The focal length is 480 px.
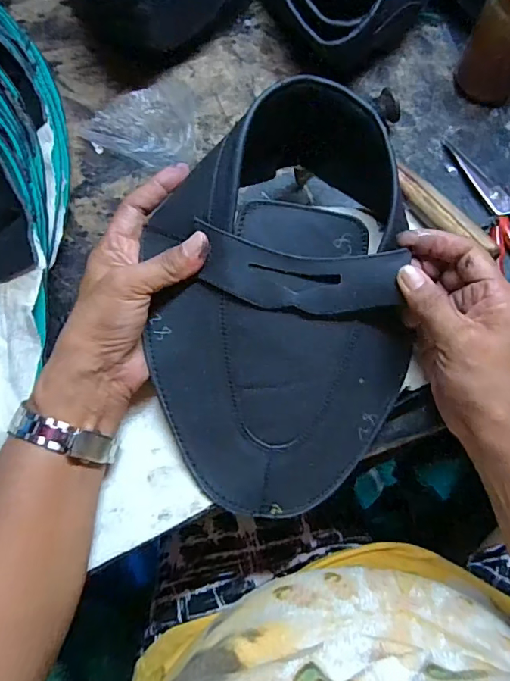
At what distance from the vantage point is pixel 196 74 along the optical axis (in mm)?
443

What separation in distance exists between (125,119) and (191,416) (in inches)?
11.31

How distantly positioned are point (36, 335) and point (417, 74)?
0.42m

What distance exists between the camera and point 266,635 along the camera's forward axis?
0.28 metres

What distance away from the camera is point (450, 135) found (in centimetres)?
41.6

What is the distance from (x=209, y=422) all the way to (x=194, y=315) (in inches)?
2.68

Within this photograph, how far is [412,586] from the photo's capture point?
1.038 ft

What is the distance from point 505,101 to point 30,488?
1.634 ft

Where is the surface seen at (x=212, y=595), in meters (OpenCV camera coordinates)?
(-0.030, 0.188, 0.391)

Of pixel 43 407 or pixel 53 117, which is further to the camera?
pixel 53 117

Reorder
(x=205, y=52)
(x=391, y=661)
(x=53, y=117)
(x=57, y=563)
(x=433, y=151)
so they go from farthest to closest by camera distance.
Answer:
1. (x=205, y=52)
2. (x=433, y=151)
3. (x=53, y=117)
4. (x=57, y=563)
5. (x=391, y=661)

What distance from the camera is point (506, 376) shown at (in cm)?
25.6

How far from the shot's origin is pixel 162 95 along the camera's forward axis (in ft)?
1.42

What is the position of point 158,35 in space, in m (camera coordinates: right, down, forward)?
(-0.084, -0.265, 0.394)

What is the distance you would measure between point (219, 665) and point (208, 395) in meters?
0.14

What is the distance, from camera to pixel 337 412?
315mm

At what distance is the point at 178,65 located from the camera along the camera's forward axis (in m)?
0.45

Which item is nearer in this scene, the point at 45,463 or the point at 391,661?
the point at 391,661

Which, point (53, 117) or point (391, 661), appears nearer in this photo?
point (391, 661)

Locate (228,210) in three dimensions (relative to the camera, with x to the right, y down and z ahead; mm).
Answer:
(-16, -82, 291)

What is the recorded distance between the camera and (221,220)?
0.29m

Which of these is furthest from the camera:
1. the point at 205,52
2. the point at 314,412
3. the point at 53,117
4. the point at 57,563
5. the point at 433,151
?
the point at 205,52

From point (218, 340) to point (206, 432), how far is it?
0.06 meters
